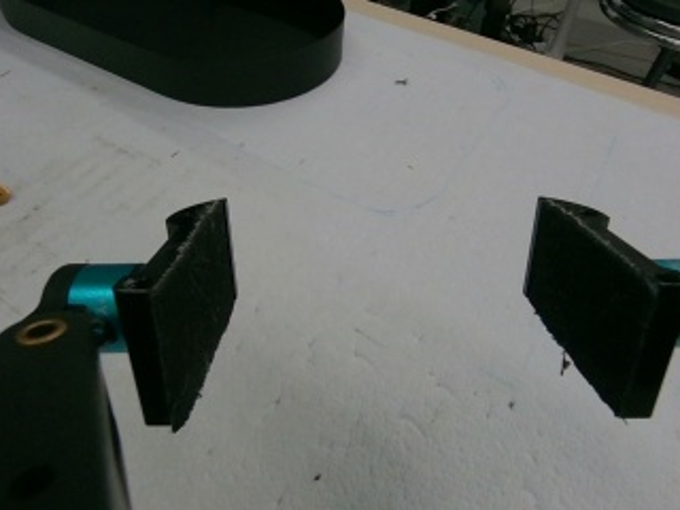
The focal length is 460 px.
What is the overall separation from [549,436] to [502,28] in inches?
72.49

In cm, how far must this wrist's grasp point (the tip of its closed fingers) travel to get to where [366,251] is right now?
10.5

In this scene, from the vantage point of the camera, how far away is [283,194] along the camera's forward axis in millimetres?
241

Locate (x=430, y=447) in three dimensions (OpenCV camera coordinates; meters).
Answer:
(0.031, 0.066, 0.159)

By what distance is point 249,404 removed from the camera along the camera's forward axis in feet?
0.545

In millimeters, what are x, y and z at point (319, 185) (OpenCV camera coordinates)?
(-11, -37, 246)

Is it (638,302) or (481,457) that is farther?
(481,457)

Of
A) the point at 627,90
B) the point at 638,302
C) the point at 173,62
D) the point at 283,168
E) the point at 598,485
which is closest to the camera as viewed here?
the point at 638,302

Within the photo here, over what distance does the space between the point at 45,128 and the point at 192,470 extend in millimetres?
225

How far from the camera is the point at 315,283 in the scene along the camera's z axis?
20.3cm

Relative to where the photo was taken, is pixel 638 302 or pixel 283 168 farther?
pixel 283 168

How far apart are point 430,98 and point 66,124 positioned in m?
0.227

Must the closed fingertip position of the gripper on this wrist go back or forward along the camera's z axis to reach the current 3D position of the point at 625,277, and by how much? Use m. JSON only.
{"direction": "back", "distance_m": 0.035}

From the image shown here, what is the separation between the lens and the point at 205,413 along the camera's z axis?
164mm

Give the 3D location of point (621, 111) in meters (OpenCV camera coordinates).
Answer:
(0.190, -0.097, 0.308)

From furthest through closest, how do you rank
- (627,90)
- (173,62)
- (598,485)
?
(627,90) > (173,62) > (598,485)

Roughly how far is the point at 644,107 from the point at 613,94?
0.077ft

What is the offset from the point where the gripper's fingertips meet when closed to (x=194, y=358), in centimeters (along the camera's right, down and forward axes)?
(-3.7, 1.3, -2.5)

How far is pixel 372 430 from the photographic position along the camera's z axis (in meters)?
0.162

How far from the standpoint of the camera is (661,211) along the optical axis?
0.797 ft

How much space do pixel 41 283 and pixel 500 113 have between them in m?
0.275

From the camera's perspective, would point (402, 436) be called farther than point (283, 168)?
No

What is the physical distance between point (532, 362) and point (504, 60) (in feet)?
0.847

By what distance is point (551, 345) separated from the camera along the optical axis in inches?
7.36

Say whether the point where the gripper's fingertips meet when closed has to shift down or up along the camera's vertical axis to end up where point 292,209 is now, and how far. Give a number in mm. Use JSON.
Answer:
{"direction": "up", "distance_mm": 29}

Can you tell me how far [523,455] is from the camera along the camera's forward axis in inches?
6.20

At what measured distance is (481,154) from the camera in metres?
0.270
